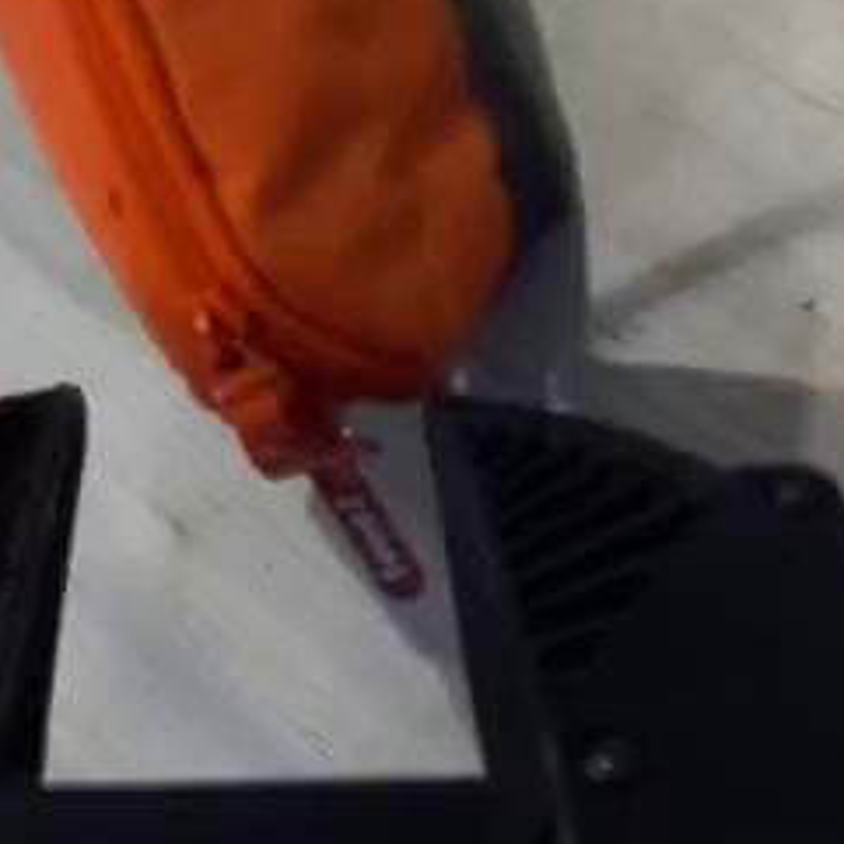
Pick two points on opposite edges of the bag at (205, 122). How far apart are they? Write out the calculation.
Physical span ≈ 7.2 cm
Edge pixels: (62, 181), (454, 20)
Apparent span = √((454 − 62)² + (181 − 20)²) = 424 px
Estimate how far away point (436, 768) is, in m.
0.27
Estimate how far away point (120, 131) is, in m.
0.18
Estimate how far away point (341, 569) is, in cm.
27.8
